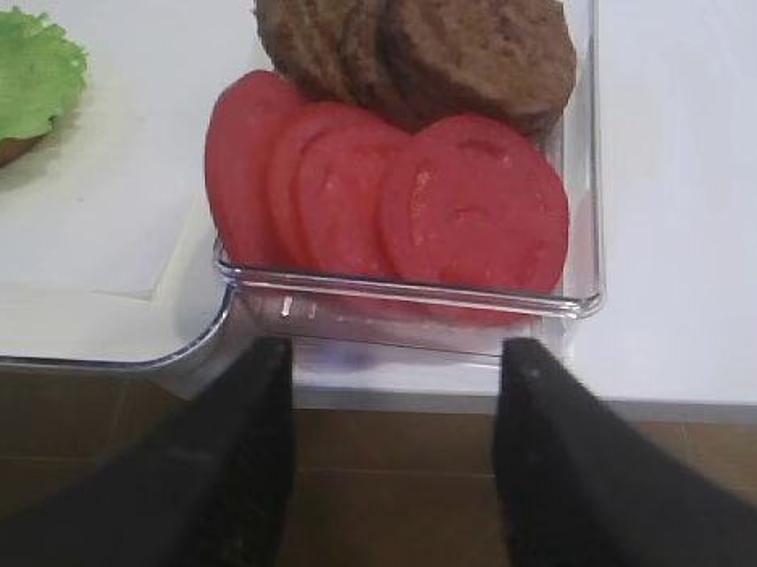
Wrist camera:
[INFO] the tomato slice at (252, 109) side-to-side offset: 2.0 in to the left.
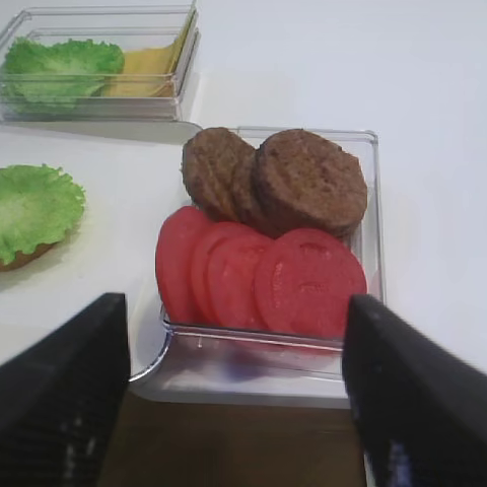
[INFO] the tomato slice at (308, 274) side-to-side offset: 1.9 in to the right.
